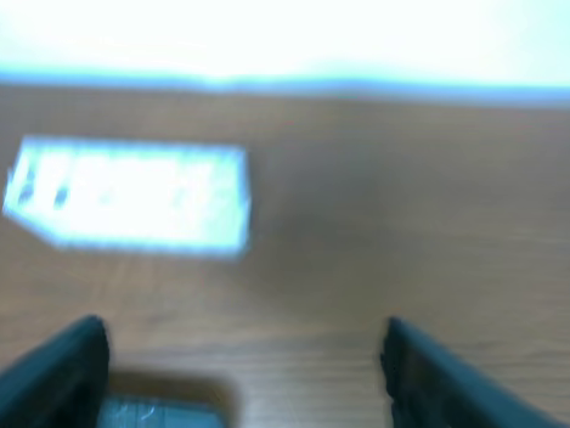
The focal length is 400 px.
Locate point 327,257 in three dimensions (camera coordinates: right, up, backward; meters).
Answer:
(0.035, -0.036, -0.337)

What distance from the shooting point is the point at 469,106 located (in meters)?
0.390

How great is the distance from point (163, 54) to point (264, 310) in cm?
27.7

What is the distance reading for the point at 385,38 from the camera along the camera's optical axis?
386mm

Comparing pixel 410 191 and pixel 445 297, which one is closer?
pixel 445 297

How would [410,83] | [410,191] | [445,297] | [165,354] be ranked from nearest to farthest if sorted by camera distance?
[165,354]
[445,297]
[410,191]
[410,83]

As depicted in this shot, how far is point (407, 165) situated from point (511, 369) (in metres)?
0.179

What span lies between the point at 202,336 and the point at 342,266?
0.417ft

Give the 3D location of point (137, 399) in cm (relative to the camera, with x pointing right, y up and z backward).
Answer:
(-11.3, -14.2, -29.1)

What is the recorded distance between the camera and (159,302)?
1.045ft

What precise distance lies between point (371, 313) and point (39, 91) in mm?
384

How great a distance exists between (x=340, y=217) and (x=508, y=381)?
0.174m

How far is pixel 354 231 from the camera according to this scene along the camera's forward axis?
345 mm

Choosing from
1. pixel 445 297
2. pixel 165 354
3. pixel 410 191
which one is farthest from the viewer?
pixel 410 191

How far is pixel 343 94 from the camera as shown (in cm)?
39.1

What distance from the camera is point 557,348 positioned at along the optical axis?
319 mm

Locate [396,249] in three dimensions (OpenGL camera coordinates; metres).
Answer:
(0.092, -0.030, -0.341)

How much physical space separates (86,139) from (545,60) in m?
0.444

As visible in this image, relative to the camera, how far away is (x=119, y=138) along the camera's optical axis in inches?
14.52

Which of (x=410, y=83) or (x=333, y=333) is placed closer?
(x=333, y=333)

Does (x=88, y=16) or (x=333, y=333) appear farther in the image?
(x=88, y=16)

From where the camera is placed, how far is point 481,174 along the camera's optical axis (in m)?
0.366

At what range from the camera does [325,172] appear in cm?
36.3
